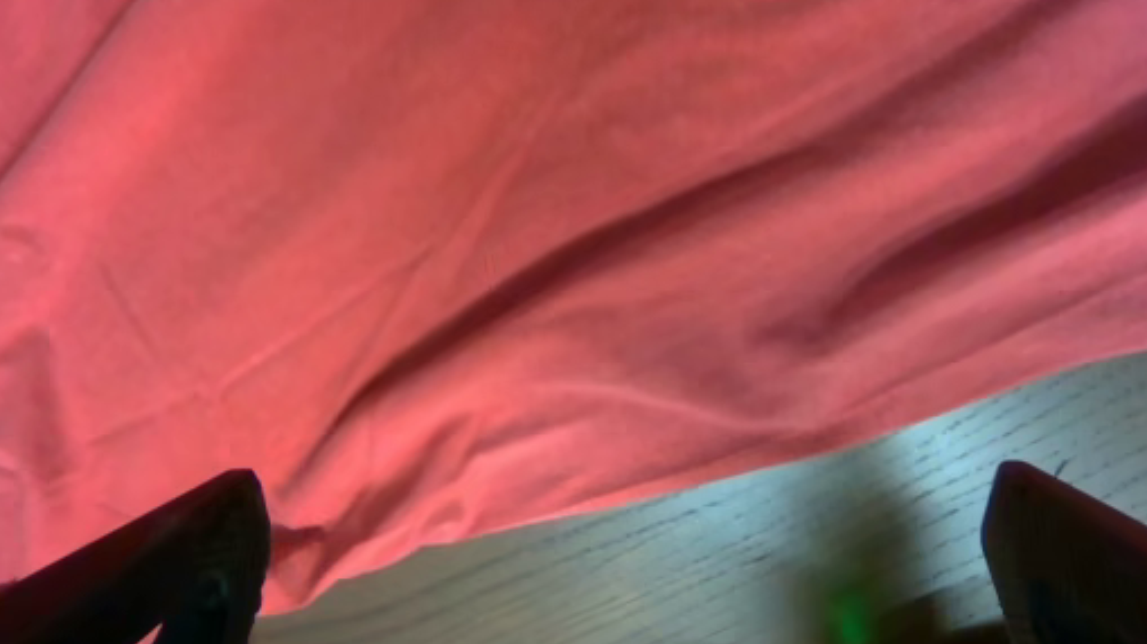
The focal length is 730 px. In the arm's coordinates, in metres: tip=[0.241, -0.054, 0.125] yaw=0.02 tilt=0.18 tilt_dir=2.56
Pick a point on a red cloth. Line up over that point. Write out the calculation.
Red cloth: pixel (499, 192)
Where the gripper would land: (689, 231)
Offset right in the image ~ -0.060 m
Offset up in the image ~ 0.009 m
Image right, in the arm's axes = (cos(yaw), sin(yaw)) = (cos(0.02), sin(0.02)) = (1.000, 0.020)
Image up, in the arm's axes = (-sin(yaw), cos(yaw)) = (-0.020, 1.000)
Move = offset right * image right + offset up * image up = -0.060 * (1.000, 0.020) + 0.009 * (-0.020, 1.000) = (-0.060, 0.008) m
Target = tip + move = (0.241, -0.054) + (-0.060, 0.008) = (0.181, -0.046) m
Distance to move = sqrt((-0.060)**2 + 0.008**2) = 0.061 m
Already lined up (within 0.02 m)? 0.061 >= 0.02, so no
